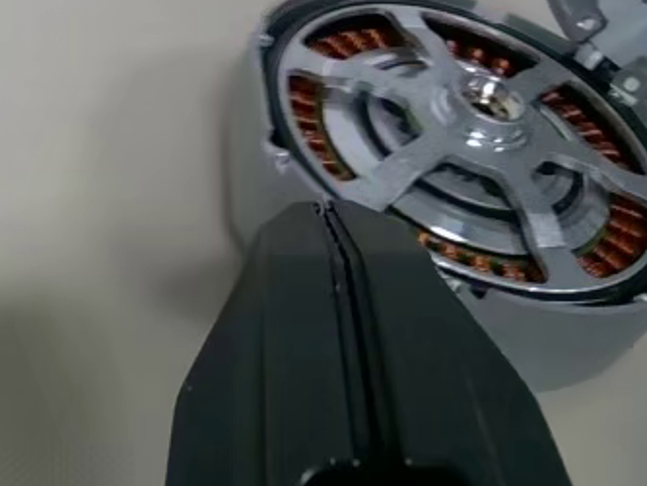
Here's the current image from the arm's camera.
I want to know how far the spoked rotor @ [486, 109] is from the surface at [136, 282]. Roughly 8.2 cm.
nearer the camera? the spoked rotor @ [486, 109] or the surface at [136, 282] That's the surface at [136, 282].
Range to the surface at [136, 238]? Close to 14.7 cm.
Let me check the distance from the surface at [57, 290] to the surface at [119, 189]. The distance is about 3.0 cm.
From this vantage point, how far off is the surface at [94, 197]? The surface at [94, 197] sits about 15.0 cm away.
